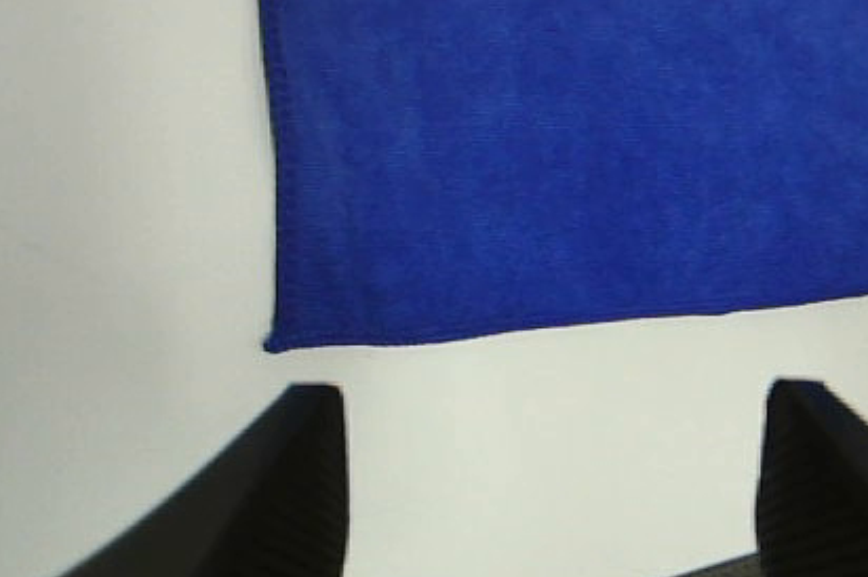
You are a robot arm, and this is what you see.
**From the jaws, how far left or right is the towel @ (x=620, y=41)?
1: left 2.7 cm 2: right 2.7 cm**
2

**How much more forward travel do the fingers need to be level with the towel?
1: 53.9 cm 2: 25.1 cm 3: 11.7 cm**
2

